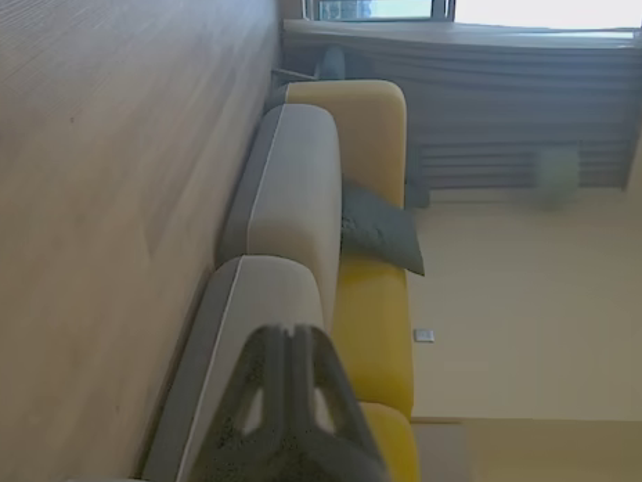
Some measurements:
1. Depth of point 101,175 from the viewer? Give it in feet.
4 ft
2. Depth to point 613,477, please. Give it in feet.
10 ft
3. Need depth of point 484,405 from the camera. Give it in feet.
9 ft
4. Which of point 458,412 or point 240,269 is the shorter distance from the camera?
Point 240,269
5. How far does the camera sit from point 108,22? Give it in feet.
4 ft
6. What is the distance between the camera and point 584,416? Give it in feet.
9 ft
